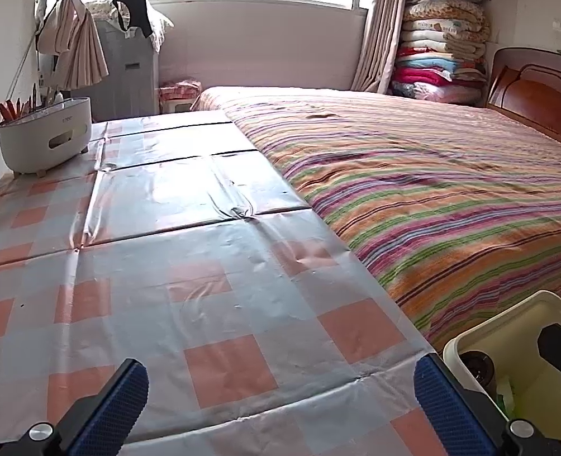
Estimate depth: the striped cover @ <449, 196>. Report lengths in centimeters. That's 51.2 cm.
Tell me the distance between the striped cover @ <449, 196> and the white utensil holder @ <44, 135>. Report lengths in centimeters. About 72.7 cm, straight-line.
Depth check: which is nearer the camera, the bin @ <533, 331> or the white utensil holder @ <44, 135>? The bin is nearer.
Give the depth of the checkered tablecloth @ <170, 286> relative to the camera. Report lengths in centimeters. 30.9 cm from the camera.
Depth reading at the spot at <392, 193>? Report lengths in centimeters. It's 50.4 cm away.
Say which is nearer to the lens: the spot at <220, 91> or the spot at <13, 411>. Should be the spot at <13, 411>.
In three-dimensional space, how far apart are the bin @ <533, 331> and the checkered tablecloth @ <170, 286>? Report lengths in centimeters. It's about 40.4 cm.
